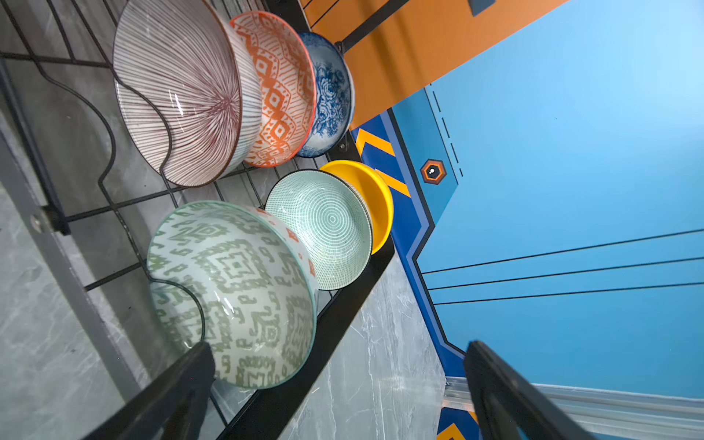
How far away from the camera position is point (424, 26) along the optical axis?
401 mm

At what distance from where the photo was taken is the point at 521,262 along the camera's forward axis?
43.5cm

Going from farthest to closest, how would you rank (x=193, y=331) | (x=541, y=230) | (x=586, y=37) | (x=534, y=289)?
(x=534, y=289)
(x=541, y=230)
(x=586, y=37)
(x=193, y=331)

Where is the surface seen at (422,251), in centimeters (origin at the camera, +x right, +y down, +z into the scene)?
(16.8, 7.6, 52.2)

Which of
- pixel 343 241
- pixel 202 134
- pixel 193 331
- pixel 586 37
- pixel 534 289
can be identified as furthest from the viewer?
pixel 534 289

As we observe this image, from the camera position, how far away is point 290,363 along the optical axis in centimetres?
15.7

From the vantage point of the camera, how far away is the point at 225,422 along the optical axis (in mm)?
193

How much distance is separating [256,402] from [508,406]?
0.565 ft

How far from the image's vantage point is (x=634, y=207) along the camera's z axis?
0.343 metres

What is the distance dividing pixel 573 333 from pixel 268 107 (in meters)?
0.588

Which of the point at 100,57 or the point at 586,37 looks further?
the point at 586,37

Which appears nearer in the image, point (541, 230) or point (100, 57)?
point (100, 57)

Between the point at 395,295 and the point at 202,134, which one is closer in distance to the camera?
the point at 202,134

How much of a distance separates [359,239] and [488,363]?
163 mm

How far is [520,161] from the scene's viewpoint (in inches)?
15.46

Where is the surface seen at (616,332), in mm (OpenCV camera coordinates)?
(438, 179, 395)

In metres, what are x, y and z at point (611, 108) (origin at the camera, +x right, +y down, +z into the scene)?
(0.356, -0.129, 0.327)

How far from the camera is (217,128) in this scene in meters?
0.211

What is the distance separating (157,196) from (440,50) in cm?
43.7

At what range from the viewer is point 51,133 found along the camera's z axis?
160mm

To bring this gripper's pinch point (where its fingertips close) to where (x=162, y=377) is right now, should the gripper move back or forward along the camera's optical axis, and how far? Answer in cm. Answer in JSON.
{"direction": "back", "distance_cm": 2.2}

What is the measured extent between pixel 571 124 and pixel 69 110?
54.6 centimetres

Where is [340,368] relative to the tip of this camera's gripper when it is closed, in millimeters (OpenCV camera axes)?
(-3, 130, 211)

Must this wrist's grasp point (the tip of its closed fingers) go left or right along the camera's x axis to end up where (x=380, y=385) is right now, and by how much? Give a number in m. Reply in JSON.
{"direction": "right", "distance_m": 0.054}

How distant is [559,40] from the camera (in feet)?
1.087

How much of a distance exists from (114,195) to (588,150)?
545 mm

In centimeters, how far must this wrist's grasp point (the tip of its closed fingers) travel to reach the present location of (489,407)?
5.3
